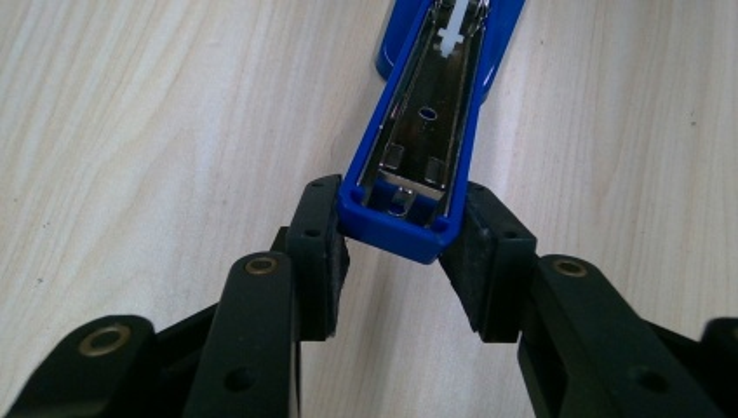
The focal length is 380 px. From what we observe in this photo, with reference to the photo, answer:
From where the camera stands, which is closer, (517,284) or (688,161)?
(517,284)

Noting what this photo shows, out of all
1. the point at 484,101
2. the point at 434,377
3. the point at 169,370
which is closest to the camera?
the point at 169,370

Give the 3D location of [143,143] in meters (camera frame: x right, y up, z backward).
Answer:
(-0.091, 0.026, -0.151)

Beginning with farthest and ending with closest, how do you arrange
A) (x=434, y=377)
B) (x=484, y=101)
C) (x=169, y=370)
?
(x=484, y=101), (x=434, y=377), (x=169, y=370)

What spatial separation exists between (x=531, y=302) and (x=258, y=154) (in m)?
0.116

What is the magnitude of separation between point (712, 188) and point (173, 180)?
22.4 cm

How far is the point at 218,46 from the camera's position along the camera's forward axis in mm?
161

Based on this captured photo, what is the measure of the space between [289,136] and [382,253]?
60 mm

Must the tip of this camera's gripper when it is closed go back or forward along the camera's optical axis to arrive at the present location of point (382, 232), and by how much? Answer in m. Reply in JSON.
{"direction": "back", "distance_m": 0.025}

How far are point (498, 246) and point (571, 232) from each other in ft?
0.311

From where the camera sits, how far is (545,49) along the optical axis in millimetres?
169

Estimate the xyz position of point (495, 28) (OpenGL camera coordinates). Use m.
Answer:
(0.052, 0.075, -0.155)

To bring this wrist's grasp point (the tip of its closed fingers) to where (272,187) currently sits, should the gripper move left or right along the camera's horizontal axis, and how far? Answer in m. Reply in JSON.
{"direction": "left", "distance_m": 0.048}

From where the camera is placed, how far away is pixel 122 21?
161mm

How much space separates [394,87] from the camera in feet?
0.326

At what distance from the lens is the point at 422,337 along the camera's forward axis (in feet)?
0.465

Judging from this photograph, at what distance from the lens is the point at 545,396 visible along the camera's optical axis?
6.7 cm

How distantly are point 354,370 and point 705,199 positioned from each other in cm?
16.2

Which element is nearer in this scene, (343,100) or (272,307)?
(272,307)

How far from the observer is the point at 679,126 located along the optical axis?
16.5cm

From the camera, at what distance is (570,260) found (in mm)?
76

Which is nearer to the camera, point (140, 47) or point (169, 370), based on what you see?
point (169, 370)

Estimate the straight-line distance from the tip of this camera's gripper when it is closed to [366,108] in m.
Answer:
0.065

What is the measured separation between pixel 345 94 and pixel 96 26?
111mm

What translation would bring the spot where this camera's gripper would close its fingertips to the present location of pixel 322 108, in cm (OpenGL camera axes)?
(-2.9, 4.4, -4.6)

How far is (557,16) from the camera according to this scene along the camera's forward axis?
17.2 centimetres

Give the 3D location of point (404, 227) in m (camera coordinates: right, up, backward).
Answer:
(0.008, -0.004, -0.085)
